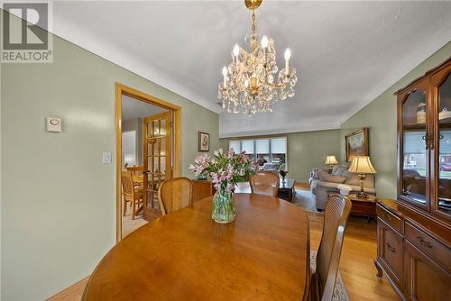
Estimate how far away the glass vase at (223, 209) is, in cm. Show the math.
Edge pixels: (223, 191), (223, 224)
Real size ≈ 21.5 cm
Size in the image = 224 - 191 = 33 px
Focal length ≈ 160 px
Depth = focal length * real size / size in the image = 160 * 21.5 / 33 = 104.2 cm
